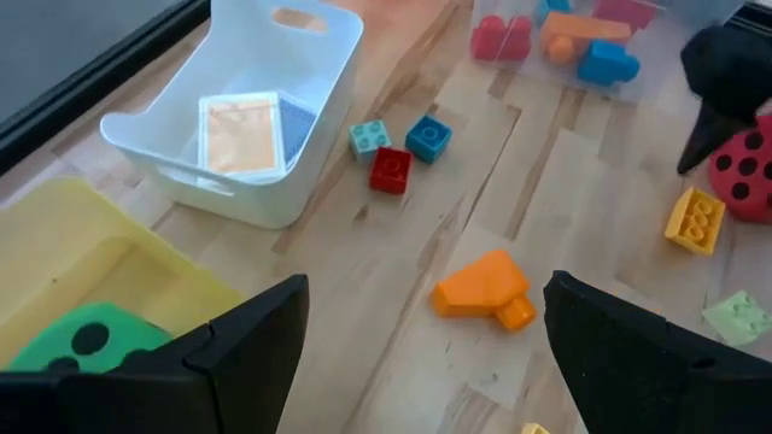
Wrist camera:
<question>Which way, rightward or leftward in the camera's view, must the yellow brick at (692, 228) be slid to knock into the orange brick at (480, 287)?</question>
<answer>Leftward</answer>
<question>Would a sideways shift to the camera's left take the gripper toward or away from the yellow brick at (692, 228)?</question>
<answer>Away from</answer>
